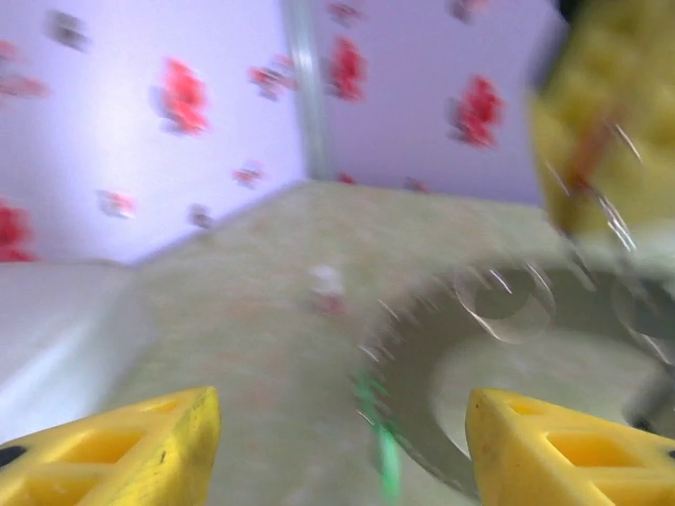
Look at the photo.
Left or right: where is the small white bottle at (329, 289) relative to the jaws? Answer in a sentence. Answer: I'd say left.
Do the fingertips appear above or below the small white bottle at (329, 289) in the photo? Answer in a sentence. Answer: In the photo, the fingertips are below the small white bottle at (329, 289).
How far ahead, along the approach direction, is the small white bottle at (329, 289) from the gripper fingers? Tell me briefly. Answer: 30.5cm forward.
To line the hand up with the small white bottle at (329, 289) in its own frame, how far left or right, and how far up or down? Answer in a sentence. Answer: You'd move 1.6cm left and 18.2cm down.
